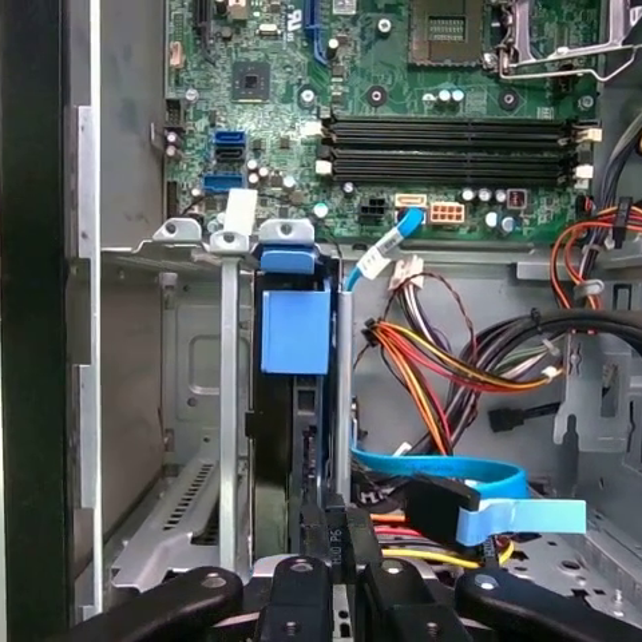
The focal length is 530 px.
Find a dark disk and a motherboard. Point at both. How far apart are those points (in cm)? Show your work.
Dark disk: at (376, 94), depth ≈ 29.7 cm
Motherboard: at (355, 110), depth ≈ 29.8 cm
Offset in the image plane ≈ 1.5 cm
Depth offset = 29.8 − 29.7 = 0.1 cm
Distance = √(offset in the image plane² + depth offset²) = √(1.5² + 0.1²) = 1.5 cm
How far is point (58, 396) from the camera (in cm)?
15.3
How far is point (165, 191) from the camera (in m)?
0.302
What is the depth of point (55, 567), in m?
0.155
